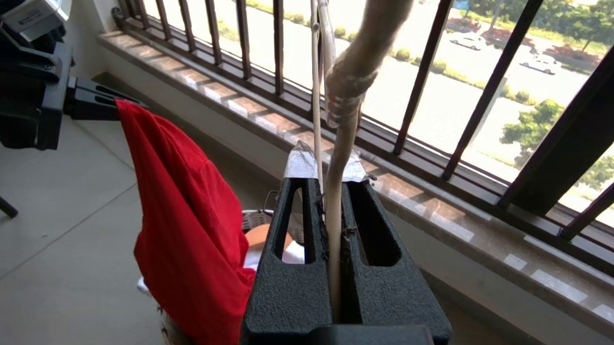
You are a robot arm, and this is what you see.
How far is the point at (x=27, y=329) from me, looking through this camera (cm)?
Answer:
Around 90.4 centimetres
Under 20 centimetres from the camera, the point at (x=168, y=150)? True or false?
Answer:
False
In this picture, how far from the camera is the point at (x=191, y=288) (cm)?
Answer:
Around 49.3 centimetres
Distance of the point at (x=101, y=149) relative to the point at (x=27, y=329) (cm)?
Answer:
Around 67.6 centimetres
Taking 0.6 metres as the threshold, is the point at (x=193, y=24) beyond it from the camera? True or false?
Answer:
True
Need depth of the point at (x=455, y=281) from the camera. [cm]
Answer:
Around 93.1 centimetres
